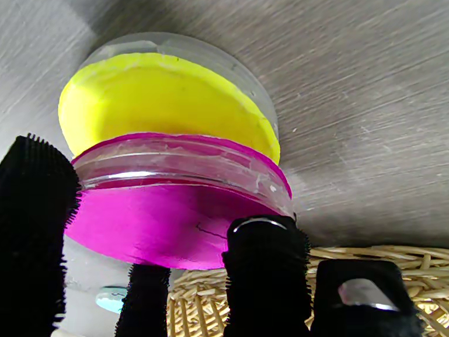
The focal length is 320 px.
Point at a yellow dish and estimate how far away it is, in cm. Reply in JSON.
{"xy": [147, 92], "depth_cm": 10.9}
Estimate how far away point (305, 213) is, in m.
0.188
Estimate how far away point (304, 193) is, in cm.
17.1
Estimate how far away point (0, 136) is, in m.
0.179
